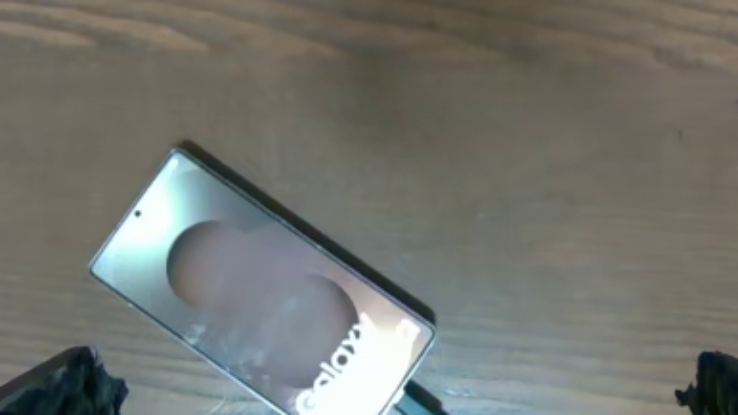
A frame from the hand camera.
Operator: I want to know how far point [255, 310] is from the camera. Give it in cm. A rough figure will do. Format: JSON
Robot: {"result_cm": 32}
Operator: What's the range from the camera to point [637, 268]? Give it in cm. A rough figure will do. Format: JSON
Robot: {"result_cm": 32}
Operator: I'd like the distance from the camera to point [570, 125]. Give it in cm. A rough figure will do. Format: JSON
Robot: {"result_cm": 32}
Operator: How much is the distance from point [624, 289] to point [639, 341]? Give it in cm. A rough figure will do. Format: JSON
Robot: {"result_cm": 3}
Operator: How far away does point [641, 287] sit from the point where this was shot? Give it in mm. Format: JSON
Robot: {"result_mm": 319}
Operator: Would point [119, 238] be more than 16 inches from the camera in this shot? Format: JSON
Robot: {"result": false}
